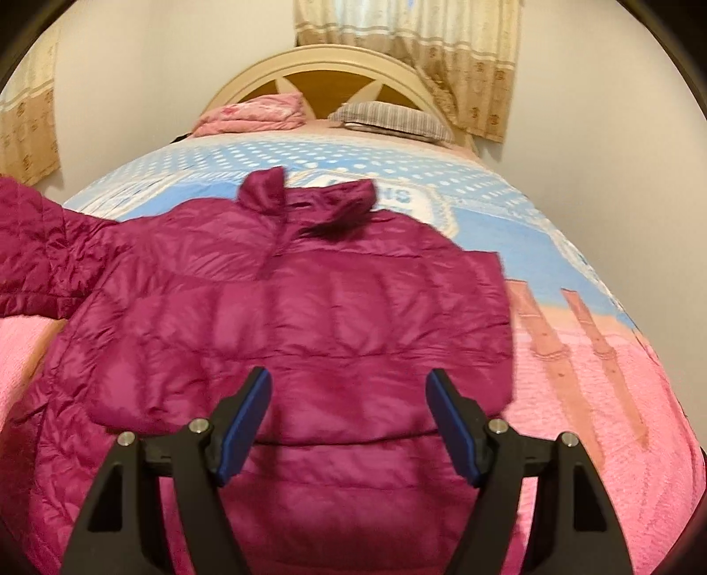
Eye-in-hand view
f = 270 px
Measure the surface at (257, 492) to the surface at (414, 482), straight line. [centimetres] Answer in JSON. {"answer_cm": 8.4}
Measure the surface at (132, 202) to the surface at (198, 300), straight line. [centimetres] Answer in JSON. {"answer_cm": 45.8}
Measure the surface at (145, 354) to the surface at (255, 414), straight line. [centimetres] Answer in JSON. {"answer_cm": 12.2}
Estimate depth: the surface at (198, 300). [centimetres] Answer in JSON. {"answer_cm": 19.3}
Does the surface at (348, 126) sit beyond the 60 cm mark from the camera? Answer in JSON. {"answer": true}
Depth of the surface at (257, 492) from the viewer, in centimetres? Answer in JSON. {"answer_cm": 11.2}
